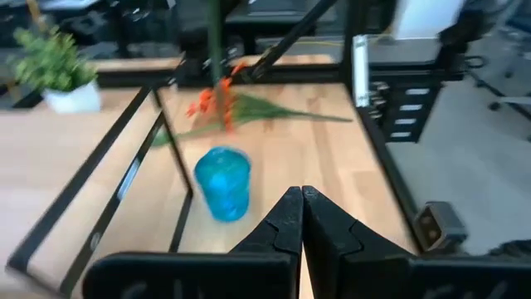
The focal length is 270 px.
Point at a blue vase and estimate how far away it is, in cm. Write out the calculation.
Location: (221, 170)
Endpoints: (199, 184), (249, 184)
Size in pixels = 249 − 199 = 50 px
True size ≈ 6.2 cm
Depth = focal length × true size ÷ size in pixels = 270 × 6.2 ÷ 50 = 33.5 cm
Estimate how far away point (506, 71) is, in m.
2.52
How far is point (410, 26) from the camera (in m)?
3.18
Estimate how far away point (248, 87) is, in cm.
65.8
